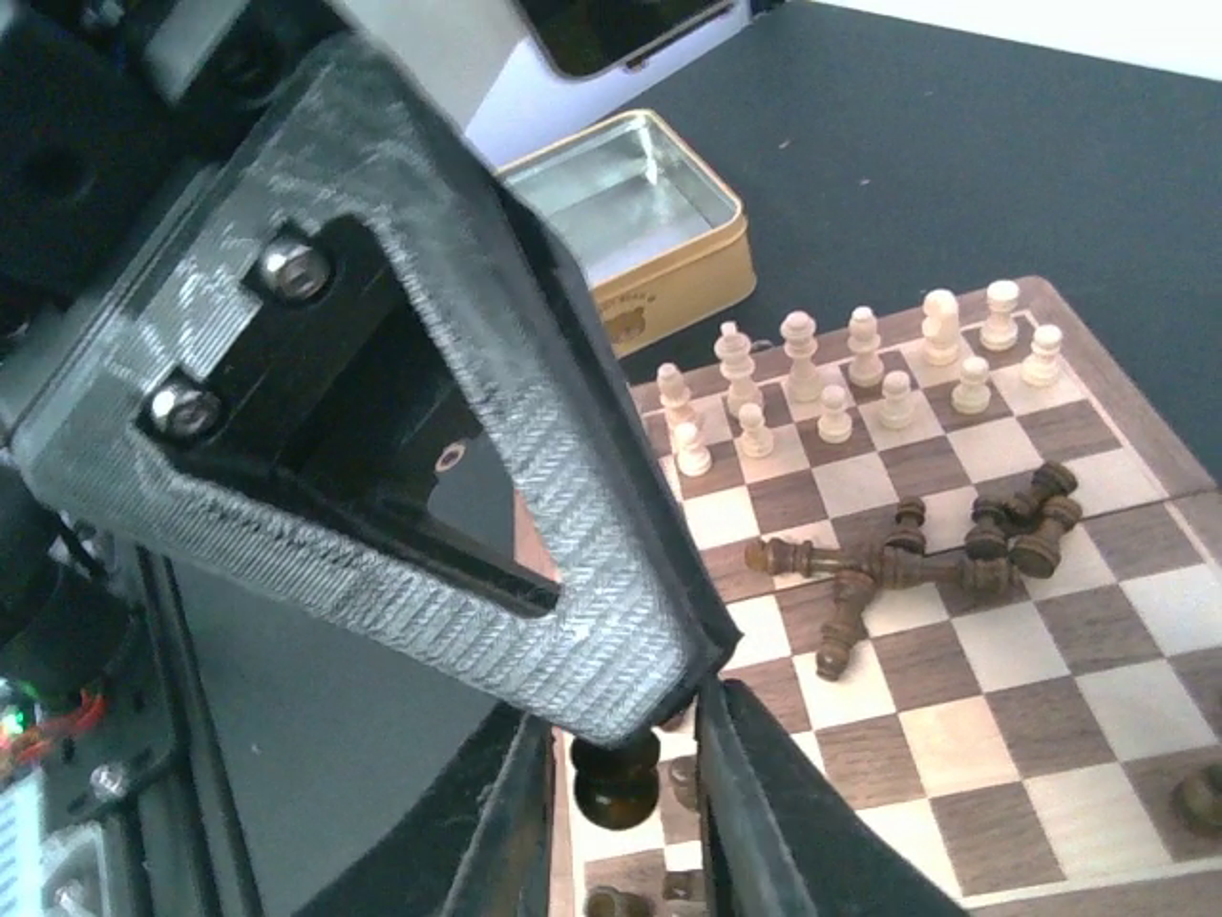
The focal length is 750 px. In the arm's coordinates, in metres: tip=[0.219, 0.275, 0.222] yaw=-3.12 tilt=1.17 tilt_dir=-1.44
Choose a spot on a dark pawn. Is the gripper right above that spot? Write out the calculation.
Dark pawn: pixel (613, 803)
Where the gripper would land: (625, 720)
Offset right in the picture ≈ -0.001 m
Offset up in the picture ≈ -0.011 m
Picture right, in the arm's axes = (cos(yaw), sin(yaw)) = (cos(-3.12), sin(-3.12)) = (-1.000, -0.022)
Picture up, in the arm's axes = (-sin(yaw), cos(yaw)) = (0.022, -1.000)
Move = offset right × picture right + offset up × picture up = -0.001 × (-1.000, -0.022) + (-0.011) × (0.022, -1.000) = (0.001, 0.011) m
Target = tip + move = (0.219, 0.275) + (0.001, 0.011) = (0.220, 0.286) m
Length of the move = √(0.001² + 0.011²) = 0.011 m
Lined up (within 0.02 m)? 0.011 < 0.02, so yes
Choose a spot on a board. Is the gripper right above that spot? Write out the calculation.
Board: pixel (1012, 736)
Where the gripper would land: (625, 720)
Offset right in the picture ≈ 0.088 m
Offset up in the picture ≈ 0.057 m, after correcting for the viewing angle (in raw pixels, the point is below the landing spot)
Picture right, in the arm's axes = (cos(yaw), sin(yaw)) = (cos(-3.12), sin(-3.12)) = (-1.000, -0.022)
Picture up, in the arm's axes = (-sin(yaw), cos(yaw)) = (0.022, -1.000)
Move = offset right × picture right + offset up × picture up = 0.088 × (-1.000, -0.022) + 0.057 × (0.022, -1.000) = (-0.087, -0.059) m
Target = tip + move = (0.219, 0.275) + (-0.087, -0.059) = (0.132, 0.216) m
Length of the move = √((-0.087)² + (-0.059)²) = 0.105 m
Lined up (within 0.02 m)? 0.105 ≥ 0.02, so no
